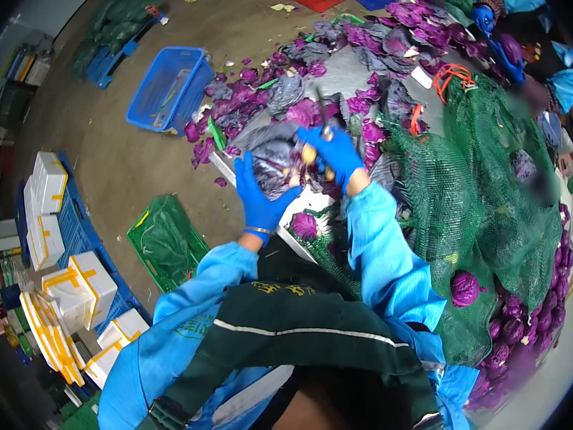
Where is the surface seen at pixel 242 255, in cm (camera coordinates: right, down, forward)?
(-7.6, 7.0, 37.0)

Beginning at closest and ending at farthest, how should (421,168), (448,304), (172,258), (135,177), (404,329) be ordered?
(404,329) → (421,168) → (448,304) → (172,258) → (135,177)

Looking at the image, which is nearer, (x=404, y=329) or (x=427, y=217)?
(x=404, y=329)

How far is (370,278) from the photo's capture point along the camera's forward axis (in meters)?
0.326

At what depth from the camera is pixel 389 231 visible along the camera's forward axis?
12.55 inches

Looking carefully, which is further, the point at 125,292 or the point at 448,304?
the point at 125,292

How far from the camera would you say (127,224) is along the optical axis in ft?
4.895

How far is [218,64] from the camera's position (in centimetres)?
125.6

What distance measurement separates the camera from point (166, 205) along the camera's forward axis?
3.878ft

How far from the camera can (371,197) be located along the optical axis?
0.321 metres

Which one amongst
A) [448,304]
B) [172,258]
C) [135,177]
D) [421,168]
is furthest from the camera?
[135,177]

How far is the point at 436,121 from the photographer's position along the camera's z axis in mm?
498

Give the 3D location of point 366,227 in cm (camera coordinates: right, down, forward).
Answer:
(12.5, 2.0, 33.1)

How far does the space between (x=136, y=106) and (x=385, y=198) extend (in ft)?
5.131

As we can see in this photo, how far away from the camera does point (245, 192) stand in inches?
16.26

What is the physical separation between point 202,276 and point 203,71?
1.332 metres

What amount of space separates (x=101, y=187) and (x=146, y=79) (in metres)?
1.109

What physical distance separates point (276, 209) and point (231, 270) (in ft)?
0.444

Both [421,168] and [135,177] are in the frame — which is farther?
[135,177]

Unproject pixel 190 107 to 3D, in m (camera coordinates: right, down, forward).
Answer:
(-0.624, -0.698, 1.215)

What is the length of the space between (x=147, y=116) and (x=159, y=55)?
1.457ft

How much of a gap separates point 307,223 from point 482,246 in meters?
0.484

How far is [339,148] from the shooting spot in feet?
1.139
